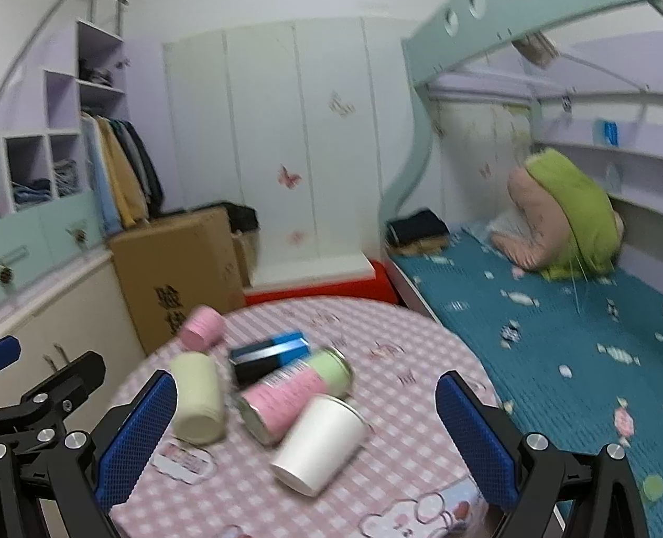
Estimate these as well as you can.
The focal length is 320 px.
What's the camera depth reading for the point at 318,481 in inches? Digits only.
9.8
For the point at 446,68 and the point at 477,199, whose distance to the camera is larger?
point at 477,199
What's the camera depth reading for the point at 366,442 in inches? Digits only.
12.8
